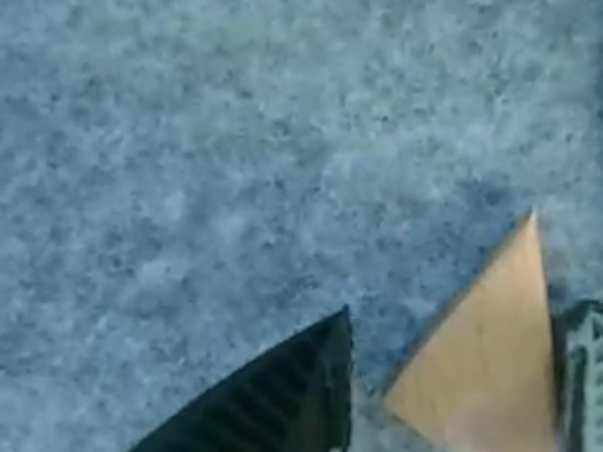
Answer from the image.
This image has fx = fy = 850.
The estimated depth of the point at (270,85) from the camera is 11.7 cm.
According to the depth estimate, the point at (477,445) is 12.0 cm from the camera.
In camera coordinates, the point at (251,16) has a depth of 11.5 cm.
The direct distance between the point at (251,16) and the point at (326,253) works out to 3.4 cm.
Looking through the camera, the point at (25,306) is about 13.4 cm away.
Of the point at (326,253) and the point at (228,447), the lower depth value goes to the point at (228,447).
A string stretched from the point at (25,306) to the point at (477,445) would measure 7.1 cm.
